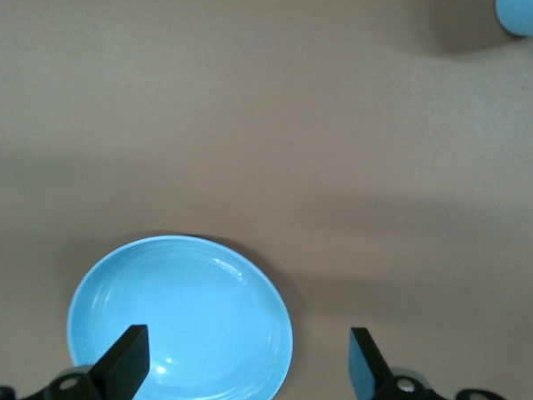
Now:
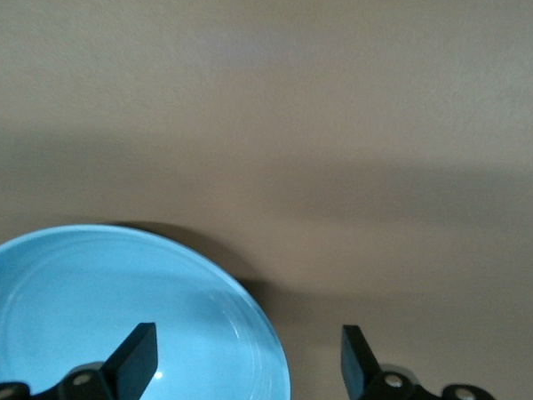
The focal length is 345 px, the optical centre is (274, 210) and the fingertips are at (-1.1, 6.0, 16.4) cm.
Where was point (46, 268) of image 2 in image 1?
[134, 266]
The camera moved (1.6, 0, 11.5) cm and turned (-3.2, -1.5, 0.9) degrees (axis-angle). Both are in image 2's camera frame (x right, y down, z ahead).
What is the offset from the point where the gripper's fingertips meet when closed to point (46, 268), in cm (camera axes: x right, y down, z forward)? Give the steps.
Match in image 1: (134, 266)
Lens distortion: small
Corrected for the turn = (134, 266) rotated by (3.2, 1.5, -0.9) degrees = (146, 248)
Disparity in x = 146 − 46 = 100 px
Pixels from centre = 146 − 274 = -128 px
Depth = (focal length × move right − pixels from centre × move ahead) / disparity = (345 × 1.6 − (-128) × 11.5) / 100 = (552 − (-1472)) / 100 = 2024 / 100 = 20.2 cm
Right of the camera ≈ -13.5 cm
Down from the camera ≈ 3.4 cm
From the fingertips = (right, down, depth) − fingertips = (-13.5, 3.4, 20.2) − (-1.1, 6.0, 16.4) = (-12.4, -2.6, 3.8) cm
Between the fingers? no
